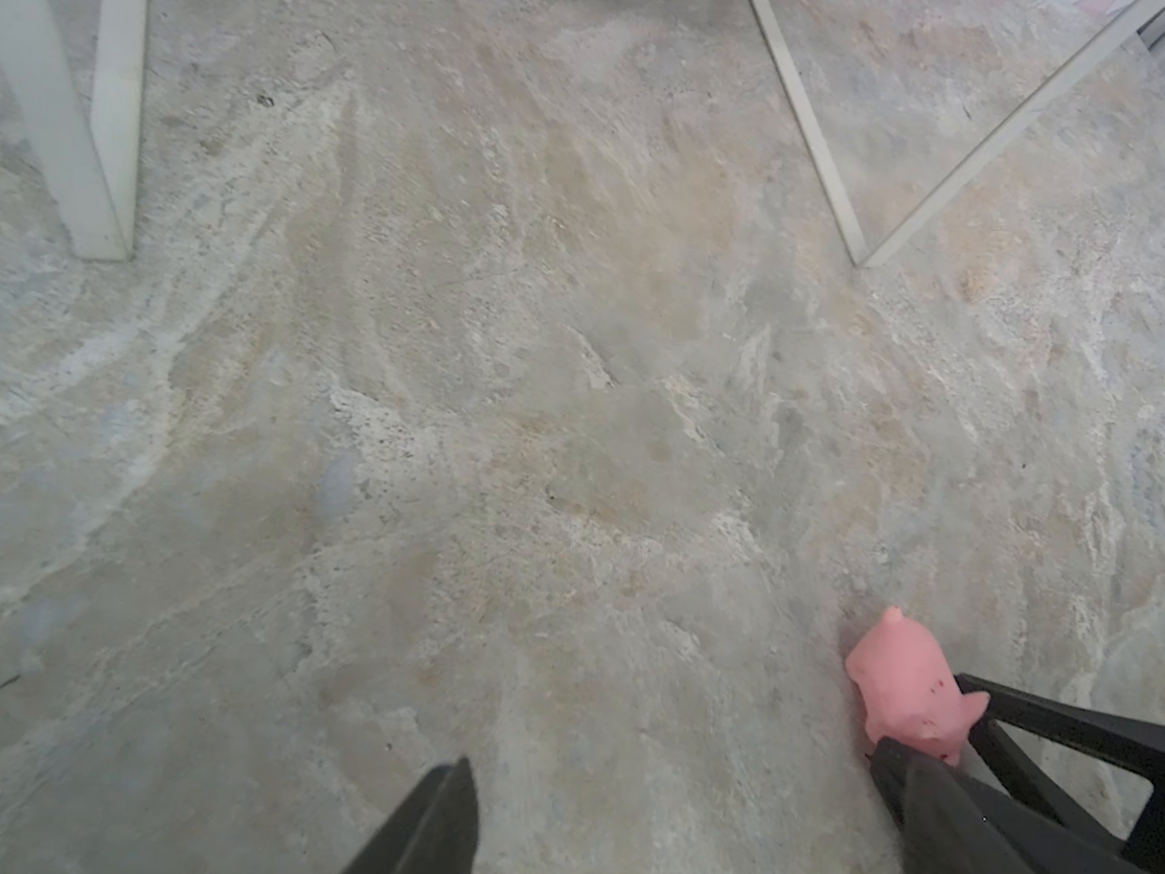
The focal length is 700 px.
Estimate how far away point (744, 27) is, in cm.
38.0
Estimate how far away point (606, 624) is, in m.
0.210
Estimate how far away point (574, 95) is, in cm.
30.2
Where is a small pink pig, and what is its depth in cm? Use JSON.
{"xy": [900, 670], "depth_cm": 22.1}
